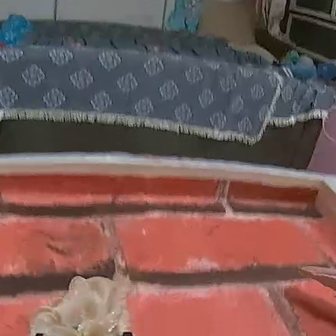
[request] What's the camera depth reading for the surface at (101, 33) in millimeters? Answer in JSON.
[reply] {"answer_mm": 2880}
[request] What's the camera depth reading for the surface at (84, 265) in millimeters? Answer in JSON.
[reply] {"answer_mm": 215}
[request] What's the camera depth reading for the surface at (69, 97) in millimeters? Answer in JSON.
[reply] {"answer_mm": 1276}
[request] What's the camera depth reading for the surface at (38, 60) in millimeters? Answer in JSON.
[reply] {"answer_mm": 1179}
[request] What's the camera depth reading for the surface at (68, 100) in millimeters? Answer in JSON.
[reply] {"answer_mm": 1281}
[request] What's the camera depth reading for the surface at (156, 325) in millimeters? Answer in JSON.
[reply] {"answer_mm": 184}
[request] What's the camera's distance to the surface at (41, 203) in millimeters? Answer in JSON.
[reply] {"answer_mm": 266}
